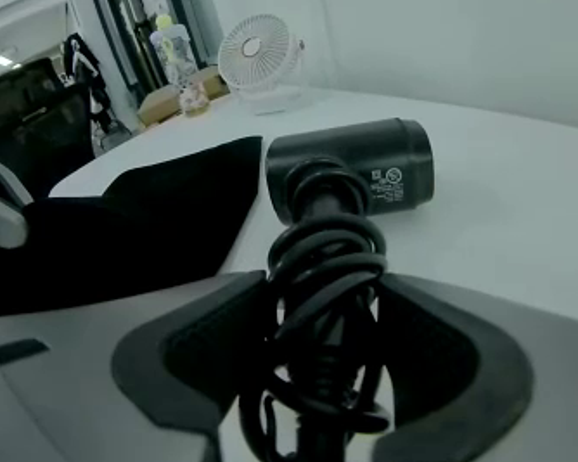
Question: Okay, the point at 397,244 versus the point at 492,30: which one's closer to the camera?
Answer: the point at 397,244

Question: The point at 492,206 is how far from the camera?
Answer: ~181 millimetres

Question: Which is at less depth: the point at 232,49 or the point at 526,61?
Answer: the point at 526,61

